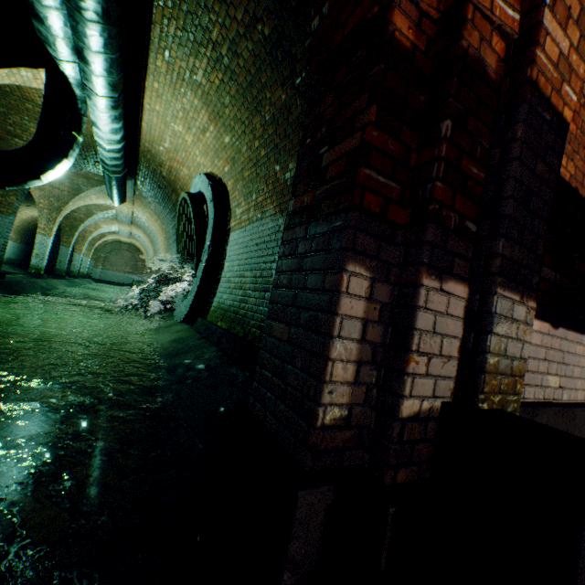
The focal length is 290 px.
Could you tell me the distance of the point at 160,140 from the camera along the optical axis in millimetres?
7270

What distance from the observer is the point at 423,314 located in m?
1.25

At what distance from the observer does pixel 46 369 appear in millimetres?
3357

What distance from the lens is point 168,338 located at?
535cm

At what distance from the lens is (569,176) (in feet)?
7.06

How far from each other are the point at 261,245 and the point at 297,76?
1928 millimetres

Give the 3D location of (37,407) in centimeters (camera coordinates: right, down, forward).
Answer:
(-214, 96, 246)

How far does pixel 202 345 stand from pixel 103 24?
4.03m

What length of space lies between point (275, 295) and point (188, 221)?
5.65m

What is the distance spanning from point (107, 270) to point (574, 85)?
3578cm

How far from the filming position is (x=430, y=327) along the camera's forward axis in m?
1.27

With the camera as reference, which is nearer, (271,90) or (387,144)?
(387,144)

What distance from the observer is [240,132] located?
4.65 meters

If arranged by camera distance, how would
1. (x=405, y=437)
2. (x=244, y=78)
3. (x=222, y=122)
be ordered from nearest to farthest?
(x=405, y=437), (x=244, y=78), (x=222, y=122)

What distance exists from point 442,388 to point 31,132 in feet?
35.4

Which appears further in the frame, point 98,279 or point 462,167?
point 98,279

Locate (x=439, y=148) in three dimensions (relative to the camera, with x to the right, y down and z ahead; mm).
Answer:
(642, -630, 1280)

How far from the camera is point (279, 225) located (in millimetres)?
3545

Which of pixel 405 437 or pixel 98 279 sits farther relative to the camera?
pixel 98 279

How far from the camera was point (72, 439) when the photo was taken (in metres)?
2.10

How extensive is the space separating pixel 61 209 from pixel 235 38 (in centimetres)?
1269

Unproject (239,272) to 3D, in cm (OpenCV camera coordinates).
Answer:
(-81, -30, 449)

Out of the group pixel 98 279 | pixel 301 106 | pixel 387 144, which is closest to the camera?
pixel 387 144
